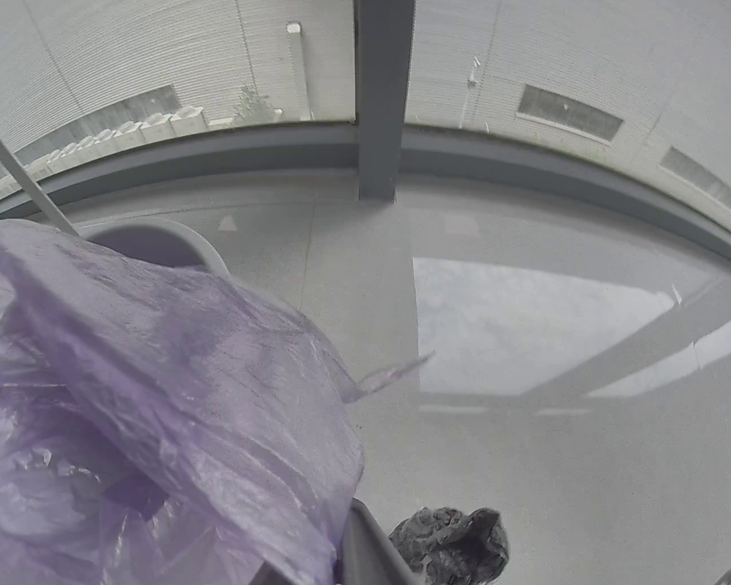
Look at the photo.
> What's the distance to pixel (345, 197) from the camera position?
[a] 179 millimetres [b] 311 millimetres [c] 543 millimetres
c
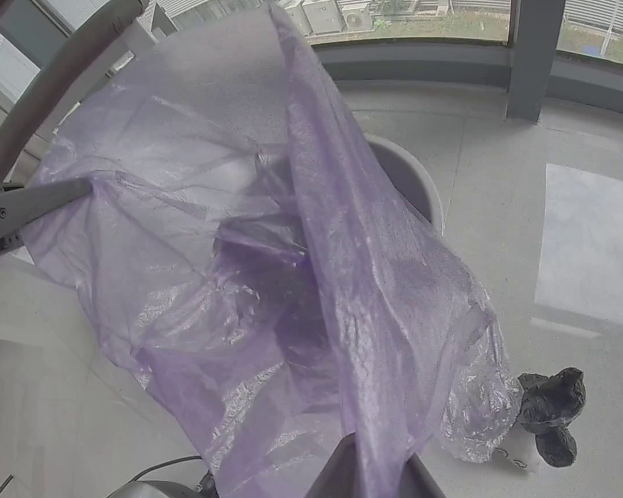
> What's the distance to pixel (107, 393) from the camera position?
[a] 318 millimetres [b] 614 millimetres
b
